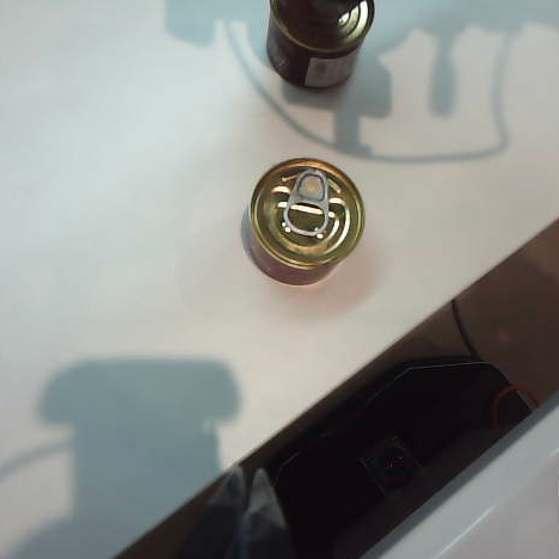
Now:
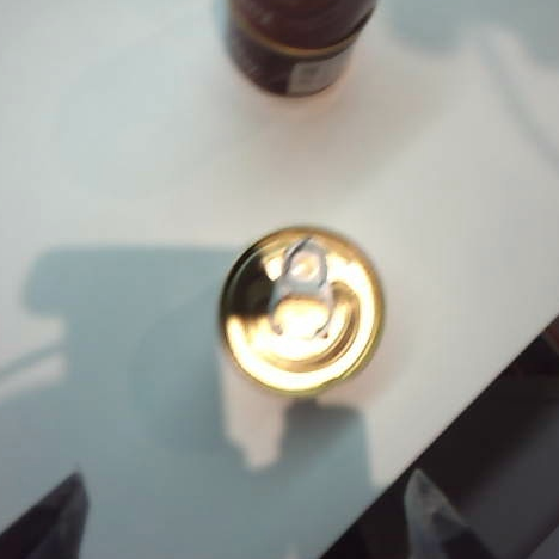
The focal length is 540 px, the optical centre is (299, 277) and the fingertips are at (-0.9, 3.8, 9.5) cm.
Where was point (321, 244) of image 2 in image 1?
[324, 172]
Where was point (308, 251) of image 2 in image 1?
[314, 177]
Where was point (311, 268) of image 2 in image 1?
[315, 187]
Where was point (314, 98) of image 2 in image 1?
[327, 94]
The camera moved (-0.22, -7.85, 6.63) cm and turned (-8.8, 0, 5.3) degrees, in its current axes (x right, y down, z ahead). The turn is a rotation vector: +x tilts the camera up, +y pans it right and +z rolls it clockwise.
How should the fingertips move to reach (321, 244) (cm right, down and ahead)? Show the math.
In image 1: (324, 172)
Lens distortion: small
With the camera's turn undone = (324, 172) rotated by (8.8, 0, -5.3) degrees = (311, 81)
Disparity in y = 81 - 244 = -163 px
Pixels from centre = 81 - 277 = -196 px
Depth = (focal length · move down - pixels from centre · move ahead) / disparity = (540 · (-7.85) - (-196) · 6.63) / (-163) = (-4239 - (-1299.48)) / (-163) = -2939.52 / (-163) = 18.0 cm
Right of the camera = (x - centre x) · depth / focal length = (321 - 299) · 18.0 / 540 = 0.7 cm
Down from the camera = (y - centre y) · depth / focal length = (244 - 277) · 18.0 / 540 = -1.1 cm
Offset = (right, down, depth) - fingertips = (0.7, -1.1, 18.0) - (-0.9, 3.8, 9.5) = (1.6, -4.9, 8.5) cm
Would closing now pinch that exact spot? no
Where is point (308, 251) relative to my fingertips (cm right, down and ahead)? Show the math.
In image 1: (314, 177)
Lens distortion: small
With the camera's turn undone = (314, 177) rotated by (8.8, 0, -5.3) degrees = (301, 87)
Disparity in y = 87 - 251 = -164 px
Pixels from centre = 87 - 277 = -190 px
Depth = (focal length · move down - pixels from centre · move ahead) / disparity = (540 · (-7.85) - (-190) · 6.63) / (-164) = (-4239 - (-1259.7)) / (-164) = -2979.3 / (-164) = 18.2 cm
Right of the camera = (x - centre x) · depth / focal length = (308 - 299) · 18.2 / 540 = 0.3 cm
Down from the camera = (y - centre y) · depth / focal length = (251 - 277) · 18.2 / 540 = -0.9 cm
Offset = (right, down, depth) - fingertips = (0.3, -0.9, 18.2) - (-0.9, 3.8, 9.5) = (1.2, -4.7, 8.7) cm
Would closing now pinch that exact spot? no
